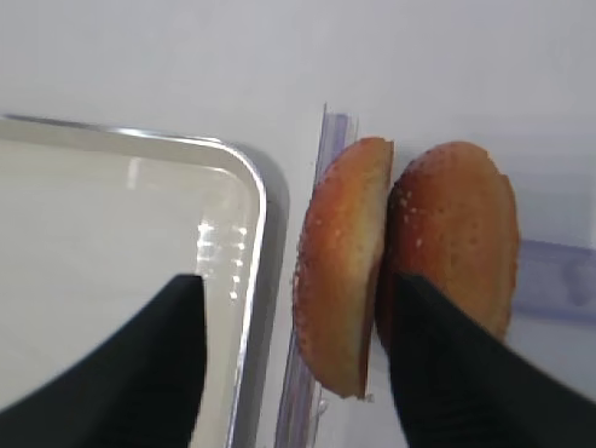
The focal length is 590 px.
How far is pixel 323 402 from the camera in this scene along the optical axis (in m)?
0.278

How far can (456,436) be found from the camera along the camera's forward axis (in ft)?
0.262

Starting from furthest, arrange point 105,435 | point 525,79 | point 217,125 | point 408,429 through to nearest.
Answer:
point 217,125
point 525,79
point 408,429
point 105,435

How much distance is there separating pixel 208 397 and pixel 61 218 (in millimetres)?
112

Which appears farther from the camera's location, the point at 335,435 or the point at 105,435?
the point at 335,435

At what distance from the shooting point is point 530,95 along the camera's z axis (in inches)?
10.39

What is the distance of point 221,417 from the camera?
0.281 m

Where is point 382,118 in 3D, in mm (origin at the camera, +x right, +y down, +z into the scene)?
(41, -51, 280)

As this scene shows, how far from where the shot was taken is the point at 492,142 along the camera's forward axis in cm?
26.6

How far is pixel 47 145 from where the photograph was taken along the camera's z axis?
29.5cm

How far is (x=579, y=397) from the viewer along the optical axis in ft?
0.251

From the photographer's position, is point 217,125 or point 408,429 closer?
point 408,429

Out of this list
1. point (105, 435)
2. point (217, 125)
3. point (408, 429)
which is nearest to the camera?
point (105, 435)

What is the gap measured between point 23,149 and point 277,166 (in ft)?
0.421

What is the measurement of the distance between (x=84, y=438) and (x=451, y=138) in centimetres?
23.8

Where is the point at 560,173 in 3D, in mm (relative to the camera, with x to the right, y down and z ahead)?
(116, -22, 262)

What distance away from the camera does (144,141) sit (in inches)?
10.68

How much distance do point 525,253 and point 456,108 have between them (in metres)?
0.072

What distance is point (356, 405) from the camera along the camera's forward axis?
273 millimetres

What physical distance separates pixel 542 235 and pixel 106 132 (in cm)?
20.2

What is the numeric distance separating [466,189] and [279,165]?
4.54 inches

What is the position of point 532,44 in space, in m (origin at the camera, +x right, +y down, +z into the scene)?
(0.106, -0.081, 0.264)

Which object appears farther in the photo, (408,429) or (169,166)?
(169,166)
